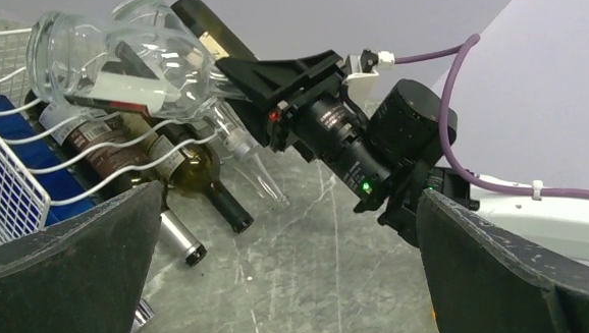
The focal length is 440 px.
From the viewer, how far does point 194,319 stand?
52.5cm

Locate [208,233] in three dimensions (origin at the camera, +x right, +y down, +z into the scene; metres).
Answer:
(-0.117, 0.091, 0.610)

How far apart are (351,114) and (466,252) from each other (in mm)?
334

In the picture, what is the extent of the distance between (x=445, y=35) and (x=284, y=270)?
686 mm

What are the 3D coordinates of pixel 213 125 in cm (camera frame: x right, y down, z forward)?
(-10.0, -5.1, 54.9)

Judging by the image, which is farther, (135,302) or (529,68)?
(529,68)

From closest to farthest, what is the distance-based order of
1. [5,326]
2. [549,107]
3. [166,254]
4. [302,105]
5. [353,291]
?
[5,326]
[302,105]
[166,254]
[353,291]
[549,107]

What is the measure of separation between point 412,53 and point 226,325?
748mm

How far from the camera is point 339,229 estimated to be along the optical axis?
0.742 metres

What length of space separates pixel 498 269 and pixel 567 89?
0.941m

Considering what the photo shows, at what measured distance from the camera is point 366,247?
2.444 feet

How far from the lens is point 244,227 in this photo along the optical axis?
59.2 centimetres

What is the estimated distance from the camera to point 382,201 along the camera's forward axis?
43.1 centimetres

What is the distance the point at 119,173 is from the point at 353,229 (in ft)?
1.315

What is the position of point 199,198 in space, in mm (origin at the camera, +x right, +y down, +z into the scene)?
(-136, 45, 640)

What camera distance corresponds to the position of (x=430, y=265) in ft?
0.442

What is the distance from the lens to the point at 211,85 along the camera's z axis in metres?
0.464

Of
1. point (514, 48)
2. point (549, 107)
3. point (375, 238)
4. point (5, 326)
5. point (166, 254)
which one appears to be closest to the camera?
point (5, 326)

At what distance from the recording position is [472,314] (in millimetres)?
104

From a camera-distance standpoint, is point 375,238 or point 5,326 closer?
point 5,326

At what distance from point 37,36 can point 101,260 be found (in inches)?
17.38

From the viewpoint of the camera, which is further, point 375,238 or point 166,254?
point 375,238

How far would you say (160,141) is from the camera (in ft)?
1.888
